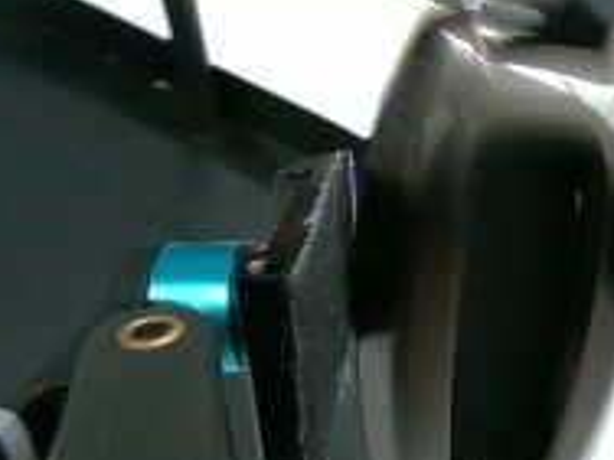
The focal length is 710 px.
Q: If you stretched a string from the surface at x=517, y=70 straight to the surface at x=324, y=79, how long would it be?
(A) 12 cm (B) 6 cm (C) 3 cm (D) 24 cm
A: D
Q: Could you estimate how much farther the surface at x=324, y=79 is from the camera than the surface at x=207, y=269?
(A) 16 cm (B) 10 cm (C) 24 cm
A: C
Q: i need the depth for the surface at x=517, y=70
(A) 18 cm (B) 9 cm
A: B
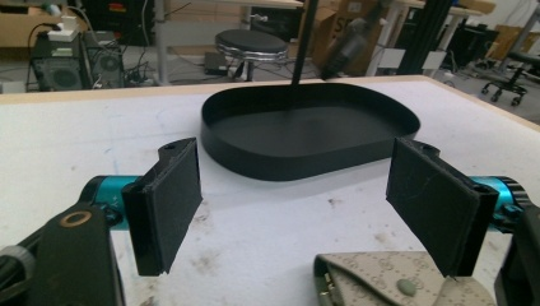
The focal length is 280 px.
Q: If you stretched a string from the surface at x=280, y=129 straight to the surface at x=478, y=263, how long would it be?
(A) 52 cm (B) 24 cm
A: B
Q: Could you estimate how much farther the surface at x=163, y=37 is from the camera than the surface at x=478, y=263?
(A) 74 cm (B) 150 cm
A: B
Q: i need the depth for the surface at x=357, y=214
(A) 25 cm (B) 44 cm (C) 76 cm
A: A
